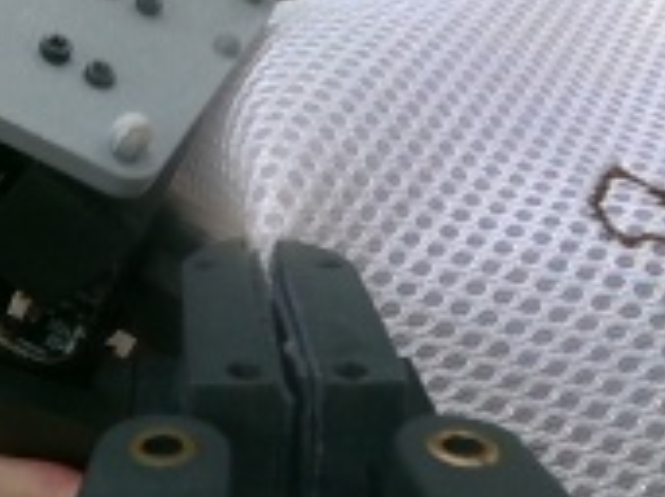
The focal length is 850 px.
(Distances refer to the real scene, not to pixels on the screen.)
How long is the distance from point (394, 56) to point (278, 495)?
95mm

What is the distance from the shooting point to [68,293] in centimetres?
13.7

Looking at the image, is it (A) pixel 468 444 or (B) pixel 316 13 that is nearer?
(A) pixel 468 444

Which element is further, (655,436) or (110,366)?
(110,366)

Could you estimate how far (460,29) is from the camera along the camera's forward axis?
0.171 meters

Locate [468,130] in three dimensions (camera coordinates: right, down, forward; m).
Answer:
(0.023, -0.020, 0.152)

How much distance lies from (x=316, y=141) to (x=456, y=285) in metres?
0.029

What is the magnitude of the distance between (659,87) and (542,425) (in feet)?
0.294

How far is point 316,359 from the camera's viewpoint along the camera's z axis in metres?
0.080

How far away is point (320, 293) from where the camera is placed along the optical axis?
0.093 metres

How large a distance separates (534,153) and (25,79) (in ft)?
0.293

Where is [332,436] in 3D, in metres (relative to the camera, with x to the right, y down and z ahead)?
(0.000, 0.017, 0.077)

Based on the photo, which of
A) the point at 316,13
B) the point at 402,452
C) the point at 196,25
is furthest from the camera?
the point at 316,13

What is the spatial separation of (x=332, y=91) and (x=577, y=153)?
50mm

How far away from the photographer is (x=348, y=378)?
78 mm

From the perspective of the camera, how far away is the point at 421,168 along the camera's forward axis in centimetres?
13.9

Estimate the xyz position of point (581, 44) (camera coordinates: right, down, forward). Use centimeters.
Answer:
(4.9, -4.1, 18.1)

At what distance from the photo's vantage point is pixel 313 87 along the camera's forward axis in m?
0.133

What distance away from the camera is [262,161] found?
11.8 centimetres

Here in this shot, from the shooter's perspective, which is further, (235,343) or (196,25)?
(196,25)

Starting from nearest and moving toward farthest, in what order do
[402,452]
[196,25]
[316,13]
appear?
[402,452], [196,25], [316,13]

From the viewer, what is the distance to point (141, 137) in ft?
0.360
